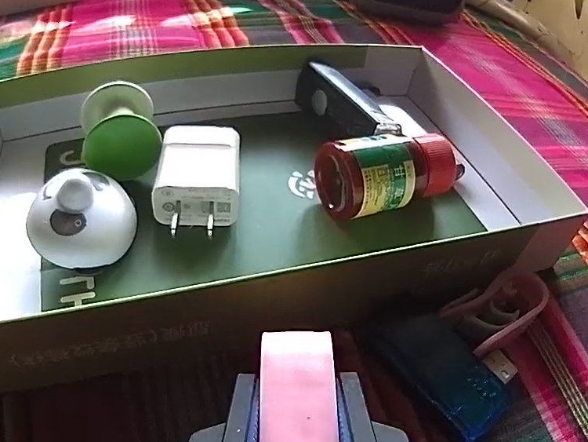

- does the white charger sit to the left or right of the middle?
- left
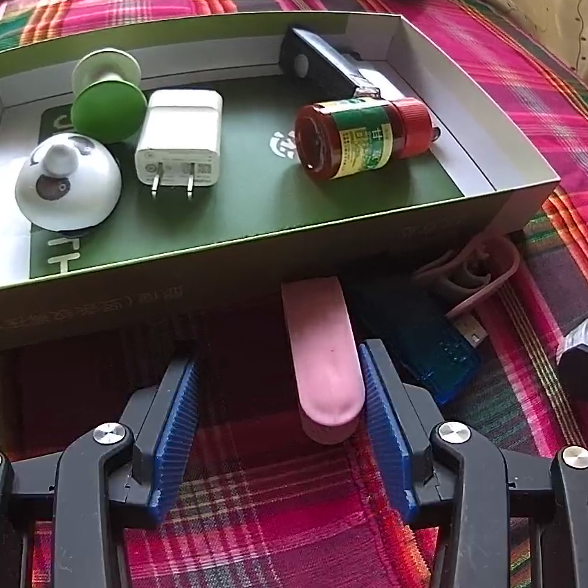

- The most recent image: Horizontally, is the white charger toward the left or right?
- left
